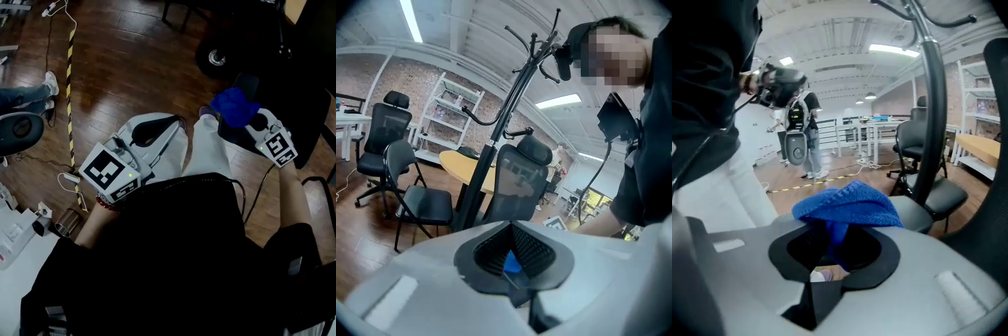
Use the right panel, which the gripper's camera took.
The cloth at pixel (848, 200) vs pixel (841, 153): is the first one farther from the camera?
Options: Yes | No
No
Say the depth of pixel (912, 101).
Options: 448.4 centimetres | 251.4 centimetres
251.4 centimetres
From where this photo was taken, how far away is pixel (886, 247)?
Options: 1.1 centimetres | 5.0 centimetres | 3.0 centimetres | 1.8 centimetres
5.0 centimetres
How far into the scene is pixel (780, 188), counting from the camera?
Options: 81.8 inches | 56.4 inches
56.4 inches
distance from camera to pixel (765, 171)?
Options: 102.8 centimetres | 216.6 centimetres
216.6 centimetres
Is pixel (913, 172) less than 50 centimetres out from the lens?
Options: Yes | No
No
